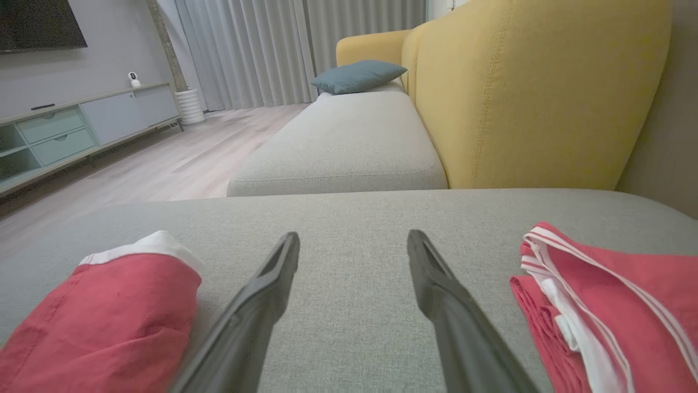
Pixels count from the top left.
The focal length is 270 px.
the spot at pixel x=488, y=231 camera depth: 0.3 metres
the spot at pixel x=120, y=110 distance from lens: 2.2 metres
deeper object, the spot at pixel x=80, y=236 vs the spot at pixel x=174, y=50: the spot at pixel x=174, y=50
measured distance the spot at pixel x=120, y=110 to the spot at pixel x=80, y=236: 2.5 metres
far object the spot at pixel x=167, y=190 vs the spot at pixel x=334, y=236: the spot at pixel x=167, y=190
distance from camera to the spot at pixel x=283, y=47: 3.3 metres
